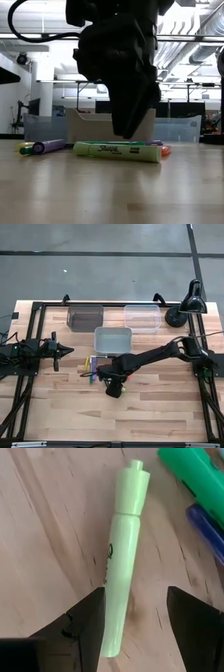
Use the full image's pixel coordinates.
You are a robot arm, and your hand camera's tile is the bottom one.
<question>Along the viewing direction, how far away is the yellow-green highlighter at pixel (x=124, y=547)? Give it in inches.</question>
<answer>~4 in</answer>
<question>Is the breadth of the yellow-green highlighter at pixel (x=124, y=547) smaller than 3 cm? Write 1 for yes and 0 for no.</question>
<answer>1</answer>
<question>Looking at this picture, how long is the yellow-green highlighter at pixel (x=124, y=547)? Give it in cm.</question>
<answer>~11 cm</answer>
